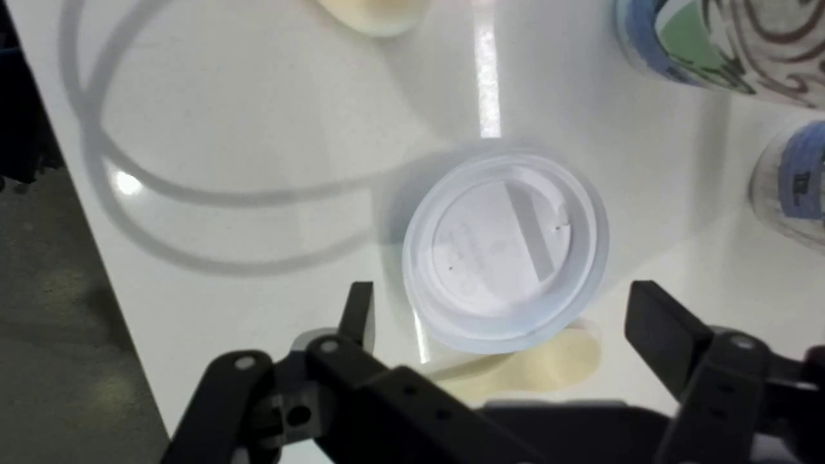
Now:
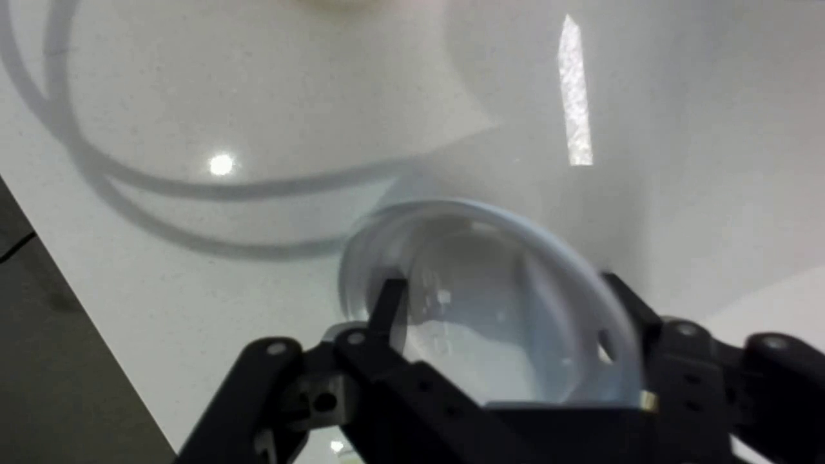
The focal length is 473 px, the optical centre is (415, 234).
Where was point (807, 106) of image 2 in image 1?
[660, 150]
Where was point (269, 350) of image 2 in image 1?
on the gripper
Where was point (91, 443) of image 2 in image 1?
out of view
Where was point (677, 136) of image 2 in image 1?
[582, 162]
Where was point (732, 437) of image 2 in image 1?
on the gripper
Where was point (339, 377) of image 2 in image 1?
on the gripper
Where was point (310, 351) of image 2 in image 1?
on the gripper
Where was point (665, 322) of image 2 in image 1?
on the gripper
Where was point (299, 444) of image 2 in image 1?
on the gripper
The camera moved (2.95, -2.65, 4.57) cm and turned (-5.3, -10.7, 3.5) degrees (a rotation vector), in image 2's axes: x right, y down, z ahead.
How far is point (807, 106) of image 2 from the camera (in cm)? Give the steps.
Match in image 1: (660, 150)
Lens distortion: small
Corrected for the turn = (660, 150) rotated by (5.3, 10.7, -3.5) degrees = (786, 70)
Disparity in y = 70 − 106 = -36 px
Pixels from centre = 70 − 234 = -164 px
Depth = (focal length × move down − pixels from centre × move ahead) ÷ disparity = (473 × (-2.65) − (-164) × 4.57) ÷ (-36) = (-1253.45 − (-749.48)) ÷ (-36) = -503.97 ÷ (-36) = 14.0 cm
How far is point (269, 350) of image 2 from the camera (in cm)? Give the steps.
Match in image 1: it moves with the camera, so can't triangulate
Estimated depth ≈ 11.0 cm
